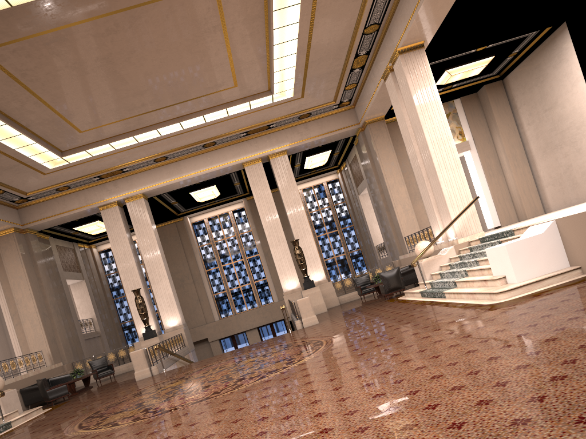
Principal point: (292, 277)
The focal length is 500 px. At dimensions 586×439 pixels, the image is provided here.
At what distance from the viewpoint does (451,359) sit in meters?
5.19

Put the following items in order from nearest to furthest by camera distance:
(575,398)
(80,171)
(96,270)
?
(575,398)
(80,171)
(96,270)

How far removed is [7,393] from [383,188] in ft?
46.8

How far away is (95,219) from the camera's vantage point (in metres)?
21.7

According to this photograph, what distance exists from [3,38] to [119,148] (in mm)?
7058

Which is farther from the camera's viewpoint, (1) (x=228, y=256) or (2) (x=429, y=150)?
(1) (x=228, y=256)

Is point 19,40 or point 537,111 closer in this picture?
point 19,40

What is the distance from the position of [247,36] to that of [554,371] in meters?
11.3

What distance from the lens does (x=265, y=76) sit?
49.4 ft

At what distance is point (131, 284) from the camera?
19.3 m

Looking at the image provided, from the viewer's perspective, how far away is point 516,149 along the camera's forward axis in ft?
62.9

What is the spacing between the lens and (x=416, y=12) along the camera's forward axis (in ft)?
38.2

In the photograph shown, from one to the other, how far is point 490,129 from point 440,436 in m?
19.1

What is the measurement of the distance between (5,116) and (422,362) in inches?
483

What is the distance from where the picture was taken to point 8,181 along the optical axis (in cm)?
1659

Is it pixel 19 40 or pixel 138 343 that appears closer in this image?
pixel 19 40

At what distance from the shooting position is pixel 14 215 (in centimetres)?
1868

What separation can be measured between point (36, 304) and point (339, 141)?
44.4 ft

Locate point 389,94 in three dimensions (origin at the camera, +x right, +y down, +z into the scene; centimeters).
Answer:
(286, -544, 1494)

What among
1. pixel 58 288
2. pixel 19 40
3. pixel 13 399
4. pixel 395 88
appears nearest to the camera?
pixel 19 40

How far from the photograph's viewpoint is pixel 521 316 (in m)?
6.25

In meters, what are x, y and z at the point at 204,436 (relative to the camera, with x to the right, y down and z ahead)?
(-0.91, 1.64, 5.18)

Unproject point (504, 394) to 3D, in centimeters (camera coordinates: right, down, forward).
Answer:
(152, 85, 363)
